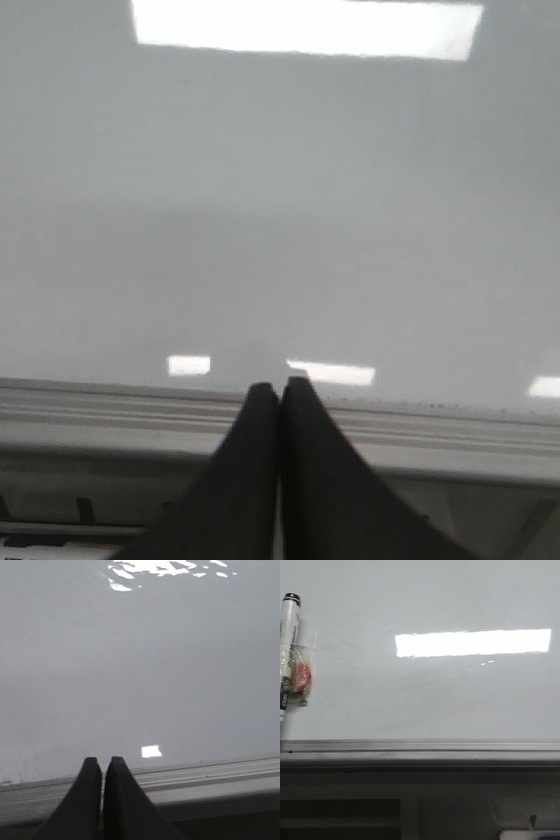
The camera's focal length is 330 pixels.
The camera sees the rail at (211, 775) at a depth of 16.3 centimetres.
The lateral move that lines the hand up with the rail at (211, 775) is 5.4 centimetres to the right.
